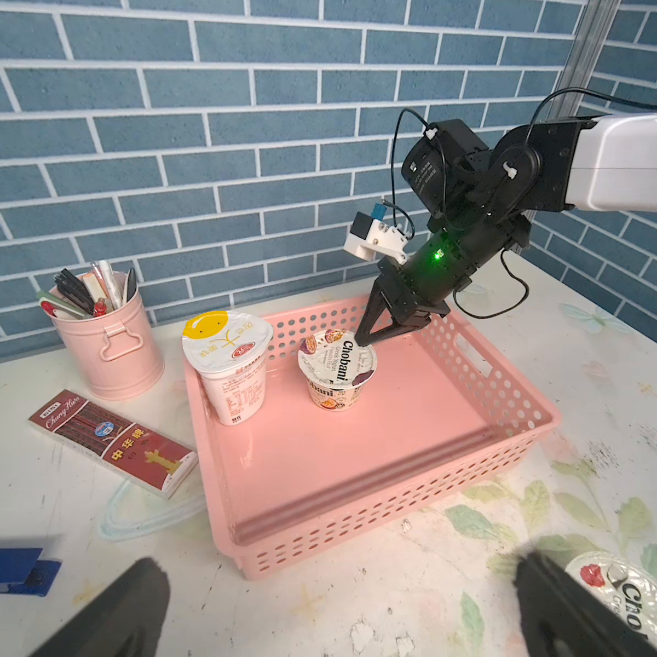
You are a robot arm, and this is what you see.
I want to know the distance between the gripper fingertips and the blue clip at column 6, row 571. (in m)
It's 0.347 metres.
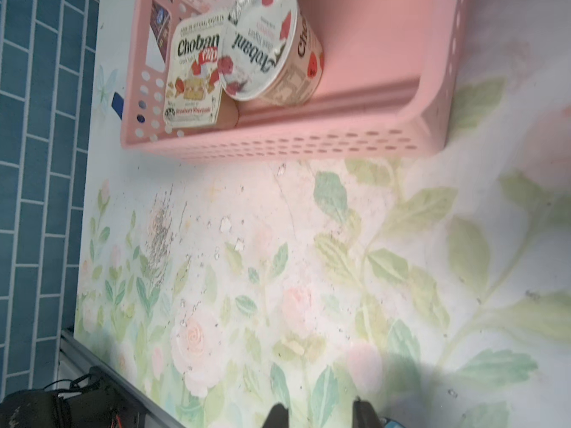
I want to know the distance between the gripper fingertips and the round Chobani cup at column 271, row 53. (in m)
It's 0.246 metres.
